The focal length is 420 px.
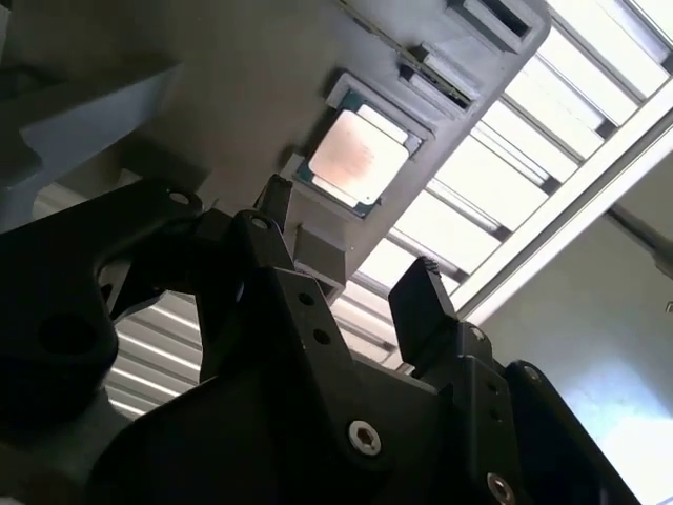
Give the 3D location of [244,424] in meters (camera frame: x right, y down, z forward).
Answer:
(-0.015, 0.028, 0.066)

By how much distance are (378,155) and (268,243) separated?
0.423 feet

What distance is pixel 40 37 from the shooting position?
0.198 metres

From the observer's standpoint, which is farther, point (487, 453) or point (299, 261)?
point (299, 261)

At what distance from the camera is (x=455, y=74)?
18.6 centimetres

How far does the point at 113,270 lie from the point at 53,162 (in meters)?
0.064

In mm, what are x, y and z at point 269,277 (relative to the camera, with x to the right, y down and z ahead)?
(-14, 5, 88)

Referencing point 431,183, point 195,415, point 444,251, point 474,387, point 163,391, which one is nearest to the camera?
point 195,415

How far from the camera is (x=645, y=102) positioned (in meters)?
0.222

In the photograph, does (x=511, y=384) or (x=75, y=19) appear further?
(x=75, y=19)

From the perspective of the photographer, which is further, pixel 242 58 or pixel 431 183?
pixel 431 183

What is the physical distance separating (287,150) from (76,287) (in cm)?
17.3

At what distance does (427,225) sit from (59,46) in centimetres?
21.8

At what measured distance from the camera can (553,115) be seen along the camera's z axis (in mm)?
226

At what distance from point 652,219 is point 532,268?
28.6 centimetres

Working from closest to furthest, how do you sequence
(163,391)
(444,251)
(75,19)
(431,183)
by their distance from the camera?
(75,19), (431,183), (444,251), (163,391)

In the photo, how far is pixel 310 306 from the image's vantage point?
8.5 centimetres

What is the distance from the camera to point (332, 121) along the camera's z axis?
208 millimetres

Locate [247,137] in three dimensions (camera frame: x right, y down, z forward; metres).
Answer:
(-0.047, -0.062, 0.223)

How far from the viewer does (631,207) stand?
48.1 cm

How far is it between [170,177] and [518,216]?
0.688ft

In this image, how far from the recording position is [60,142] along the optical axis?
0.121 meters

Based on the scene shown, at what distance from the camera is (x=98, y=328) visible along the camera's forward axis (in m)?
0.062
